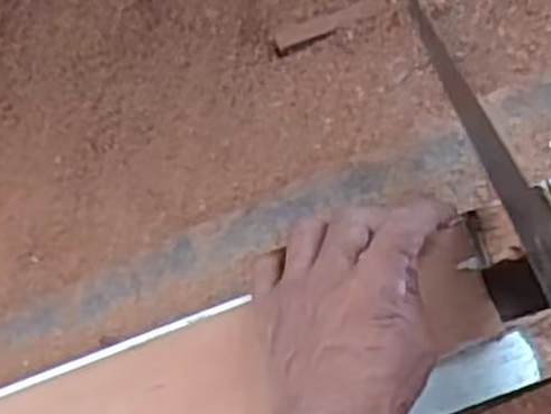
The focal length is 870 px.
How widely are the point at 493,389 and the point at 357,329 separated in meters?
0.10

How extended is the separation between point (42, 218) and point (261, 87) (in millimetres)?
239

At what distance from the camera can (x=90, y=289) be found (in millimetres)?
582

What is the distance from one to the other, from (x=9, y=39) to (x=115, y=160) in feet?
0.47

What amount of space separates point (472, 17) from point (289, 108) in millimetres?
190

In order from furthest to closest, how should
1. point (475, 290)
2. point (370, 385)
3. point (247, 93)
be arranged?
point (247, 93), point (475, 290), point (370, 385)

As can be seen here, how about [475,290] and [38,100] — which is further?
[38,100]

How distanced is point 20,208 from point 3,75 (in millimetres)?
123

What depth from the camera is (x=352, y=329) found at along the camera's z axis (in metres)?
0.43

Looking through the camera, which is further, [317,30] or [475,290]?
[317,30]

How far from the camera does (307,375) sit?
1.455ft

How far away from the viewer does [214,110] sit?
81.1 centimetres

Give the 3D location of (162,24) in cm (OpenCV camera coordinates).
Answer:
(-10.4, -16.9, 81.5)

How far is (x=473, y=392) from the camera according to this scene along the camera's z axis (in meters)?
0.48

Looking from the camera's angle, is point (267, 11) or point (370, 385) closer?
point (370, 385)

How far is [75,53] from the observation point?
0.81 metres

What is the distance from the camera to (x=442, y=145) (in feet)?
1.80

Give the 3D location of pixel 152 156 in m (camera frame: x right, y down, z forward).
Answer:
(-0.113, -0.046, 0.817)

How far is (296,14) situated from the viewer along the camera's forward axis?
2.704ft

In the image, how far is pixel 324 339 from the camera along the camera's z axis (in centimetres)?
44.1

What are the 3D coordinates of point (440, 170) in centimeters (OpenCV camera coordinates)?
(10.5, -2.3, 54.6)

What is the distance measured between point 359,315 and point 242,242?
0.15m

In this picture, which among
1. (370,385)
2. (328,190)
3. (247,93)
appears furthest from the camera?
(247,93)
